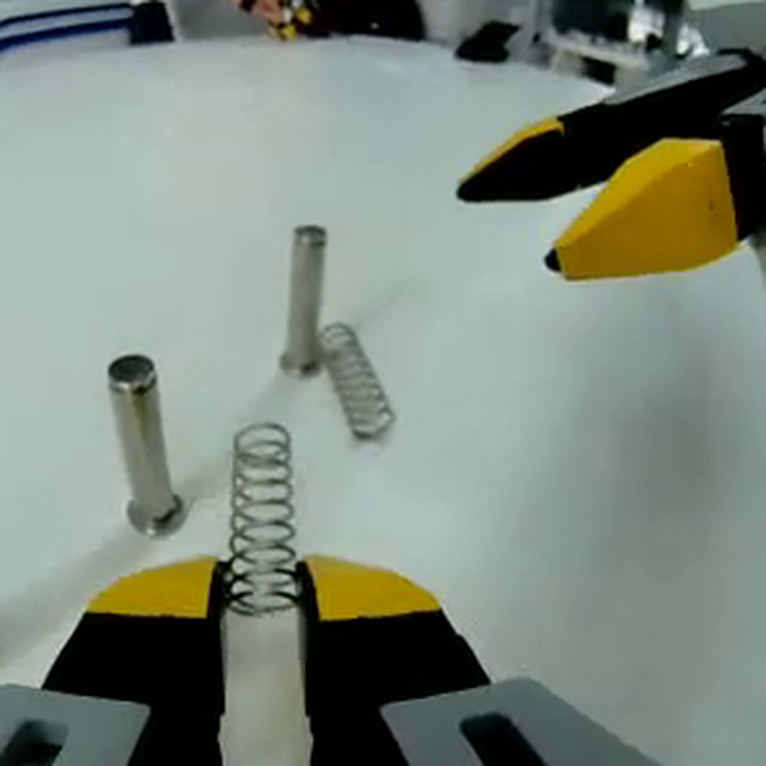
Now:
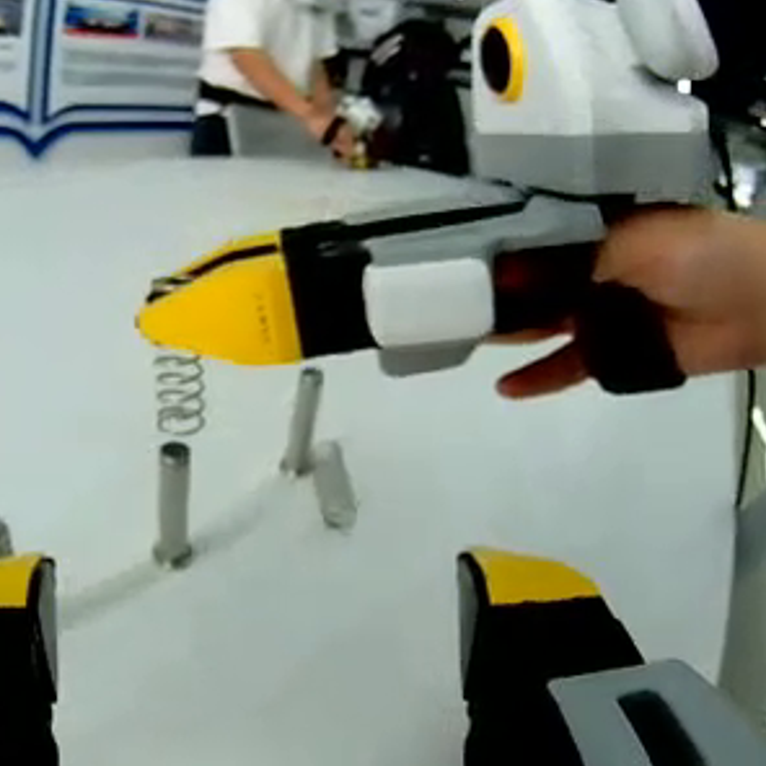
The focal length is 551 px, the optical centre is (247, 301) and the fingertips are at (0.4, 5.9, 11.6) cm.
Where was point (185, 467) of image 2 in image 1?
[150, 389]
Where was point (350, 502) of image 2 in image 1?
[380, 404]
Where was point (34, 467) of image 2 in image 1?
out of view
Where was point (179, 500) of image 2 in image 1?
[151, 438]
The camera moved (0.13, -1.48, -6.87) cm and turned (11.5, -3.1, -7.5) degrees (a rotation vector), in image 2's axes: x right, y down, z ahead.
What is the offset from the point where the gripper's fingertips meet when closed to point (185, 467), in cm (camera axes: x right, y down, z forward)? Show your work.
In image 1: (150, 389)
Lens distortion: too large to triangulate
Depth ≈ 19.0 cm
Right of the camera ≈ -2.2 cm
Down from the camera ≈ 5.9 cm
From the fingertips = (right, down, depth) - fingertips = (-2.2, 5.9, 19.0) - (0.4, 5.9, 11.6) = (-2.6, 0.0, 7.4) cm
Between the fingers? no
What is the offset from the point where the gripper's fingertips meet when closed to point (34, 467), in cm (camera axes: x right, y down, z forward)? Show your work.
In image 1: out of view, so can't triangulate
Depth ≈ 25.2 cm
Right of the camera ≈ -10.6 cm
Down from the camera ≈ 8.3 cm
From the fingertips = (right, down, depth) - fingertips = (-10.6, 8.3, 25.2) - (0.4, 5.9, 11.6) = (-11.0, 2.4, 13.6) cm
Between the fingers? no
